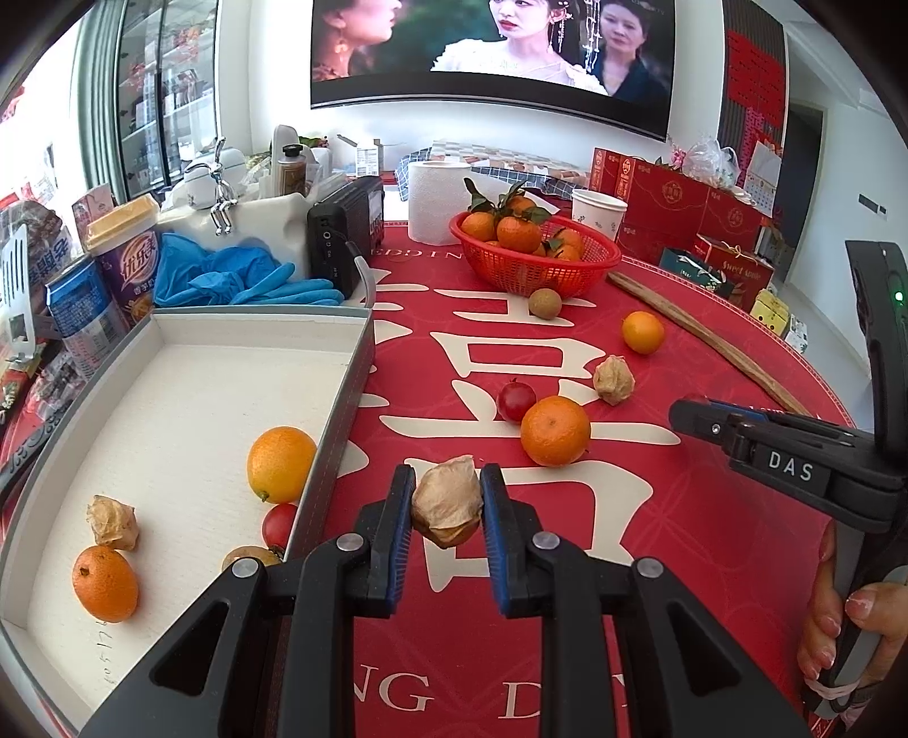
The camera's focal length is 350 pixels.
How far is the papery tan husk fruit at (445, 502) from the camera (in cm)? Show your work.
Real size ≈ 2.6 cm
Edges: (435, 465), (457, 545)
Size in pixels = √((457 − 435)² + (545 − 465)²) = 83 px
Distance = focal length × real size ÷ size in pixels = 350 × 2.6 ÷ 83 = 11.0 cm
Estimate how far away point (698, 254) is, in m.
1.10
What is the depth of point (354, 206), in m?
0.26
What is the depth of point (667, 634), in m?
0.04
